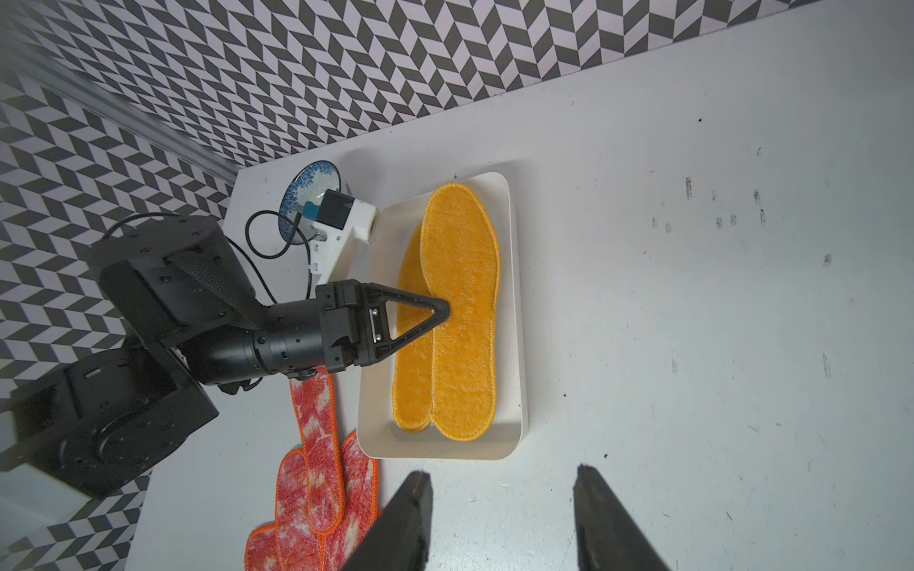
Along the image's horizontal axis, which side of the yellow insole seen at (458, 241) do the jaws fall on?
Right.
left or right: gripper position relative to the shallow white box seen at (385, 441) in the image?
Right.
From the yellow insole, is the shallow white box seen at (385, 441) down or up in the frame?
Down.
Does pushing the gripper 70 mm ahead make its fingertips overshoot the shallow white box seen at (385, 441)? Yes or no?
No.
